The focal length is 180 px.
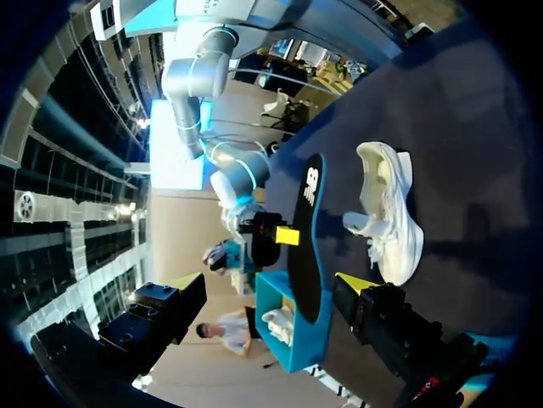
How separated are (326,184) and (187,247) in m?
2.27

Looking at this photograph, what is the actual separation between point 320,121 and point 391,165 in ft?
1.43

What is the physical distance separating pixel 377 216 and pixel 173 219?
2428 mm

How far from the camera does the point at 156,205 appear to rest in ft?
6.85

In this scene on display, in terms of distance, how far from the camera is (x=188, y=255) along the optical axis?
90.72 inches

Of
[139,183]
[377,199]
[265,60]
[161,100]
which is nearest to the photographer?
[377,199]

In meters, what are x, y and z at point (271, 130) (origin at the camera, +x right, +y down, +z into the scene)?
(0.014, -1.069, 2.315)

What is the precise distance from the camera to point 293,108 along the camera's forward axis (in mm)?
2289

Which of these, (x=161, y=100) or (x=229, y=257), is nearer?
(x=161, y=100)

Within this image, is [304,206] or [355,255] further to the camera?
[355,255]

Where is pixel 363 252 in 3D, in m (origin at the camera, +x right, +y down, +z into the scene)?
(0.242, 0.115, 0.410)

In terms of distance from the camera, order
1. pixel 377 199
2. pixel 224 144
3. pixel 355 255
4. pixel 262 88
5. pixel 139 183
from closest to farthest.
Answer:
pixel 377 199, pixel 355 255, pixel 224 144, pixel 262 88, pixel 139 183

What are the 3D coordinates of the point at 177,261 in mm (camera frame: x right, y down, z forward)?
(-1326, 762, 2259)

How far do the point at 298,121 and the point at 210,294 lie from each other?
2.90 m

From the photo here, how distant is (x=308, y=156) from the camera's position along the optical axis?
0.69m

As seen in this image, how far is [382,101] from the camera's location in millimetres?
341

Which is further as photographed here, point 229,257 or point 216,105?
point 216,105

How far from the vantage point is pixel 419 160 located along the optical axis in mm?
267

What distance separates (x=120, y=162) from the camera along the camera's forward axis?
3.39 meters

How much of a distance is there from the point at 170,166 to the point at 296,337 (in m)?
1.96

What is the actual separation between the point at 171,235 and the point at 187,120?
2124 millimetres

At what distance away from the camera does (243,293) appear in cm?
210.2

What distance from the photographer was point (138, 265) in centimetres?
474.6
